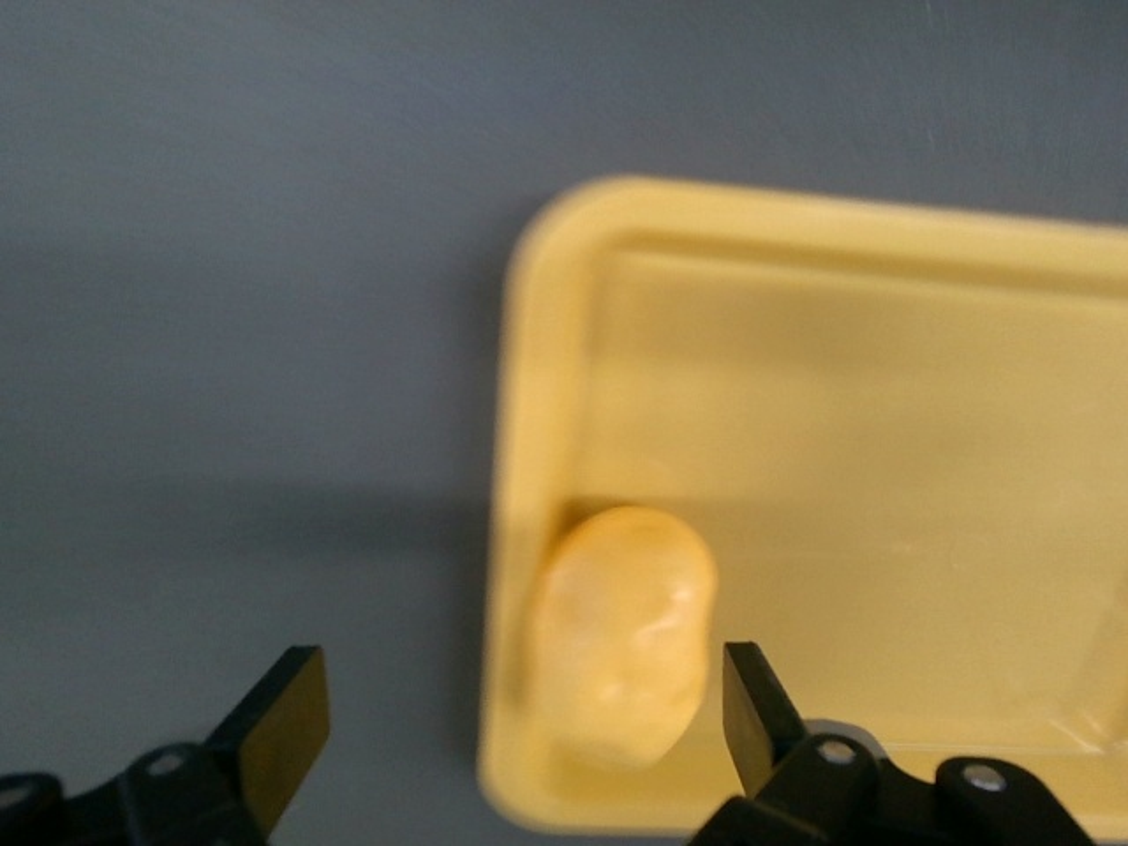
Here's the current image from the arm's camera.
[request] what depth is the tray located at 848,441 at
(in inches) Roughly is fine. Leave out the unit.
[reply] 10
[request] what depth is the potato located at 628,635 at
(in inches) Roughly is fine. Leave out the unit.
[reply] 9
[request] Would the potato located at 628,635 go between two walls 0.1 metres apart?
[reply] Yes.
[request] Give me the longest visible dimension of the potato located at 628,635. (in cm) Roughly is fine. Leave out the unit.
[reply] 10
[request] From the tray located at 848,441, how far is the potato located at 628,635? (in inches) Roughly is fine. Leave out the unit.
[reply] 4
